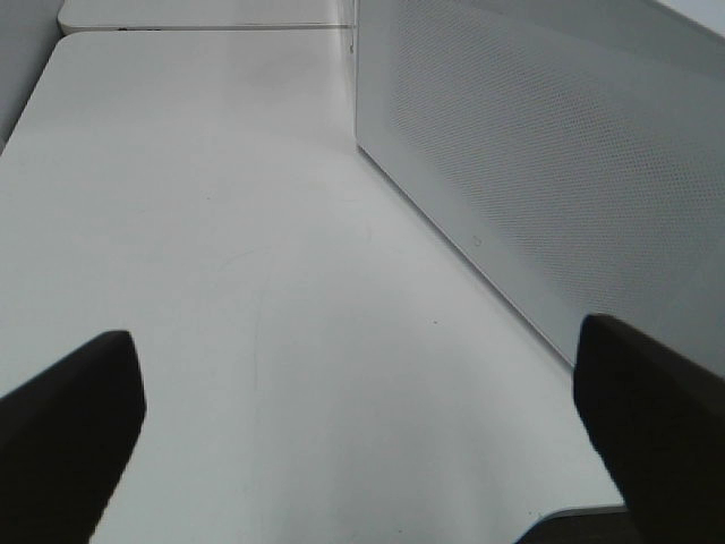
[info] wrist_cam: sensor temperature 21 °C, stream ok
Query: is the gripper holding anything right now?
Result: no, nothing
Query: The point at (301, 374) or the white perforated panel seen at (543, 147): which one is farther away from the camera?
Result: The point at (301, 374) is deeper.
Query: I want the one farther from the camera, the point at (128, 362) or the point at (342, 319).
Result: It's the point at (342, 319).
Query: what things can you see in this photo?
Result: there's a plain white surface, a grey panel with a fine dotted texture, and two dark gripper fingers at the edges.
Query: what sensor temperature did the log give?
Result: the log gave a sensor temperature of 21 °c.
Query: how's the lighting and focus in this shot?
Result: the lighting is soft and fairly even, and the picture looks a bit soft in places.
